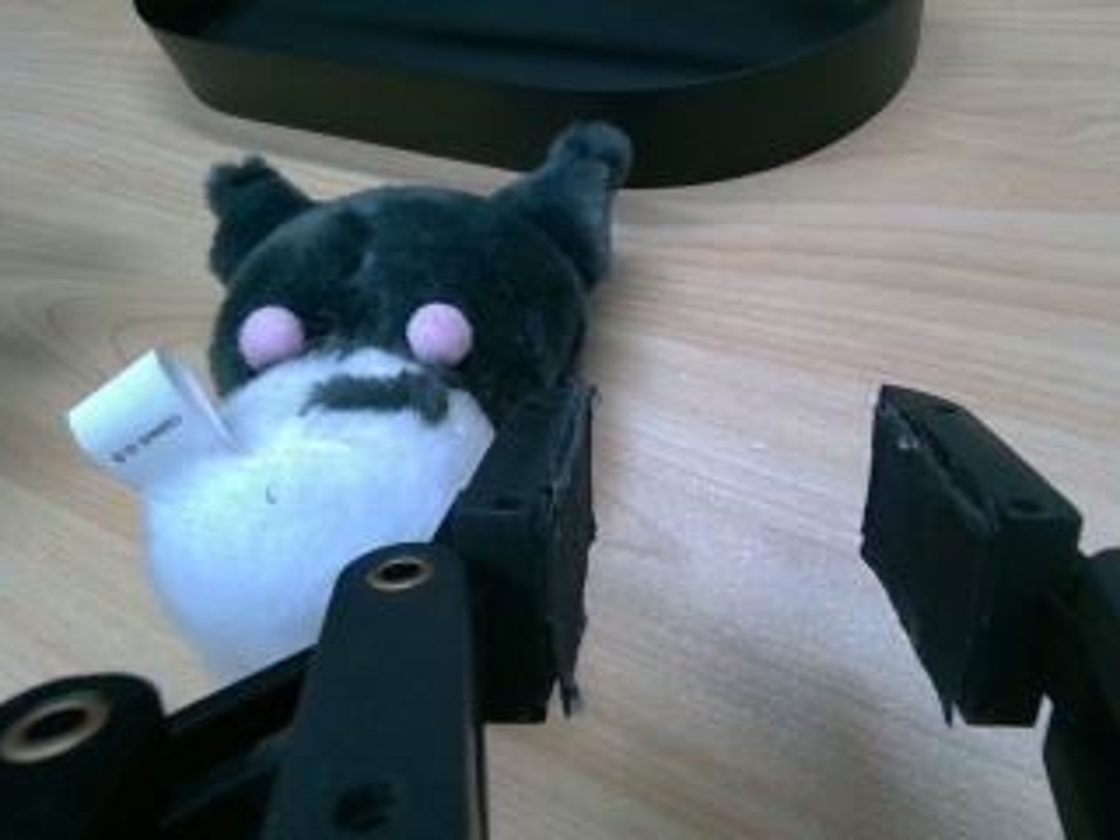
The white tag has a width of 1.5 cm.
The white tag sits 9.7 cm from the camera.
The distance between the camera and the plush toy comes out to 11.6 cm.
